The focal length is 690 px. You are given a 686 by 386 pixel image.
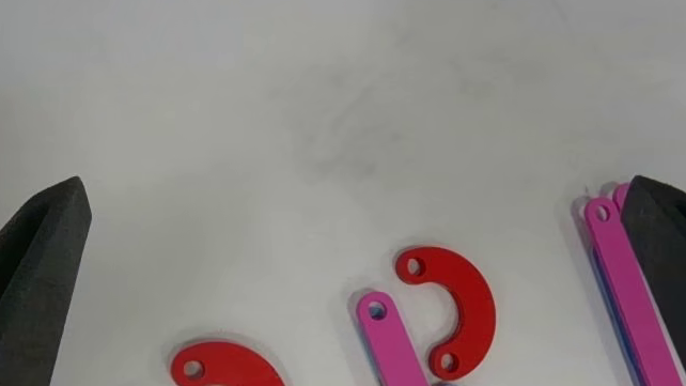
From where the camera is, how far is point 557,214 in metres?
0.392

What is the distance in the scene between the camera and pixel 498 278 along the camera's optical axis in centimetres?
37.1

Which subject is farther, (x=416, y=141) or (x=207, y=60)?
(x=416, y=141)

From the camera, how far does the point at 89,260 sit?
31.1 cm

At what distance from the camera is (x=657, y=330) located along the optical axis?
0.378m

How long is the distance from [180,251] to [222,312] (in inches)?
1.39

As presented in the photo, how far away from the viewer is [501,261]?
374 mm

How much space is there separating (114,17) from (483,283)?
9.15 inches

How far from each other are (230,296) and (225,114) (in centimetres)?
9.2

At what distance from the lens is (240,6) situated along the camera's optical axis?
0.369 meters

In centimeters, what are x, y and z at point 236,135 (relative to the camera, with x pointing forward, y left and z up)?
(34.8, 5.4, 2.9)

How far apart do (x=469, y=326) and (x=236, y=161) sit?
0.145m

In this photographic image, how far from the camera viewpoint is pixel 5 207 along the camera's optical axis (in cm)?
30.6

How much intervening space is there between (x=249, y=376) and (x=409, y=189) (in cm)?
12.9

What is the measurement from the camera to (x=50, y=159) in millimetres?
318

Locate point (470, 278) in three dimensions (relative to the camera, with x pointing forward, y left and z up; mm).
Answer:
(359, -66, -45)

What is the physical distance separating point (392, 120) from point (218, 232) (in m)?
0.114

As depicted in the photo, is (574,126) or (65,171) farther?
(574,126)

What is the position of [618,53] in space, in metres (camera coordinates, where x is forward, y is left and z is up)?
(0.434, -0.167, 0.084)

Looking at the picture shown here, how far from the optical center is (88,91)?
332 mm

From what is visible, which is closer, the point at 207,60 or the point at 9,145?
the point at 9,145

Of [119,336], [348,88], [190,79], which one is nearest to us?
[119,336]

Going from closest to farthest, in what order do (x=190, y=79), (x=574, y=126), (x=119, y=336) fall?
1. (x=119, y=336)
2. (x=190, y=79)
3. (x=574, y=126)
